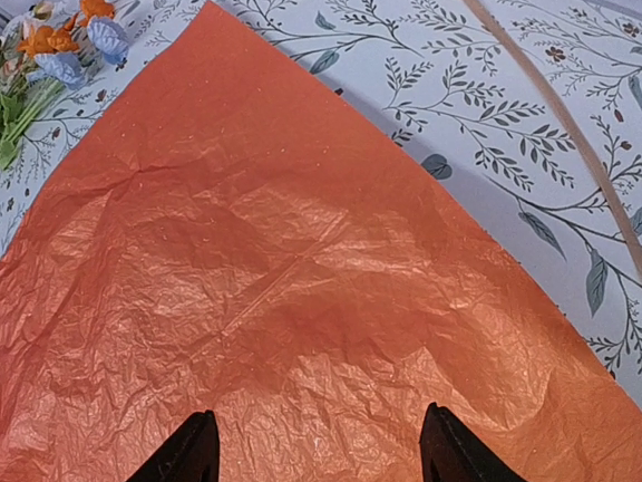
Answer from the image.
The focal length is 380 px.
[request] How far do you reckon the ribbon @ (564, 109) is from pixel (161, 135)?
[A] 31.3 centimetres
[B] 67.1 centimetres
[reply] [A]
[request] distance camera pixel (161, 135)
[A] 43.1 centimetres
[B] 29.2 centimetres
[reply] [B]
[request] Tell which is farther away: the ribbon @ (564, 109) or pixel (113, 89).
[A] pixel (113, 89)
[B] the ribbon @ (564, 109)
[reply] [A]
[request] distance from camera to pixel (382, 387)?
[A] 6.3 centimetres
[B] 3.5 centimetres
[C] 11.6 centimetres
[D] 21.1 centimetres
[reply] [D]
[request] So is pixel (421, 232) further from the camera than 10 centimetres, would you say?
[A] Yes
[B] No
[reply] [A]
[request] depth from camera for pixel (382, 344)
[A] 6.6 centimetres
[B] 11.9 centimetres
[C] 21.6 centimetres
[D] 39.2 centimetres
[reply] [C]
